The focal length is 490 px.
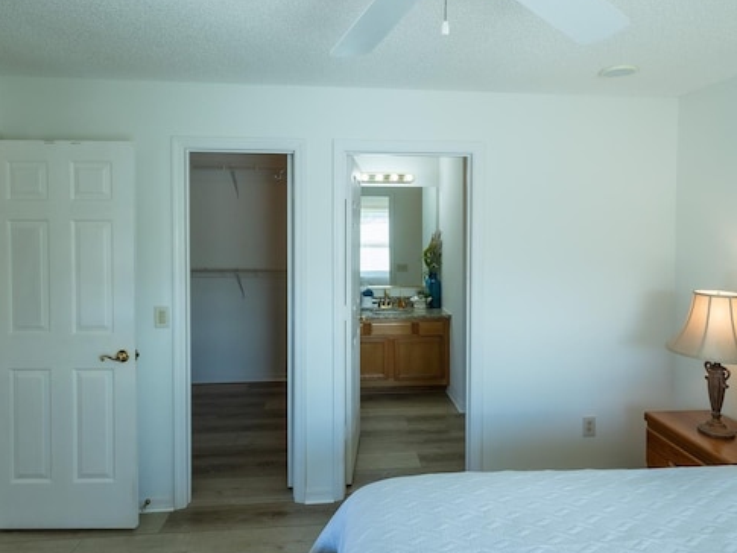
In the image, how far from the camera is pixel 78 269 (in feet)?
7.88

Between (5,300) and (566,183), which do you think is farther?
(566,183)

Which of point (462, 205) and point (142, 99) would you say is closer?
point (142, 99)

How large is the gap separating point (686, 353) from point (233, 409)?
3.42 metres

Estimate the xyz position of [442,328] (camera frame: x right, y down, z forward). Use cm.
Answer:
(70, 50, 470)

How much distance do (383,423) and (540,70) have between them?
2.77 meters

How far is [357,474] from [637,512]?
6.31 feet

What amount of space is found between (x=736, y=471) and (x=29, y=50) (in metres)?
3.32

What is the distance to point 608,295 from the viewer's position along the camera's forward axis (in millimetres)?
3011

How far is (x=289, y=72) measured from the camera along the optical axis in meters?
2.47

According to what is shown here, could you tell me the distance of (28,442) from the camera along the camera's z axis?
240 centimetres

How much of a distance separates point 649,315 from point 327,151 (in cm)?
214

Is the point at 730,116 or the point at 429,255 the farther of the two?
the point at 429,255

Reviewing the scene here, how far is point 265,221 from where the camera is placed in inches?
203

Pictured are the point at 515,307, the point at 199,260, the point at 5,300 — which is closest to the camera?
the point at 5,300

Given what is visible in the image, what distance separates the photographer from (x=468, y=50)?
7.34 feet

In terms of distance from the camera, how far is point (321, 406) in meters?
2.77

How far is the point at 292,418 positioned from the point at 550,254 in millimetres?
1786

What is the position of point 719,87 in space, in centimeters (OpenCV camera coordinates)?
(183, -99, 271)

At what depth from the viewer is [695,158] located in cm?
288

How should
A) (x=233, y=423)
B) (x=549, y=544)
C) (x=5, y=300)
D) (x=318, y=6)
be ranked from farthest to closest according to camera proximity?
(x=233, y=423)
(x=5, y=300)
(x=318, y=6)
(x=549, y=544)

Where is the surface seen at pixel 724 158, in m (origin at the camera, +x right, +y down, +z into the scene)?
(1.83, -0.61, 2.67)

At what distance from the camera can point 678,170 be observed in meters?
3.01
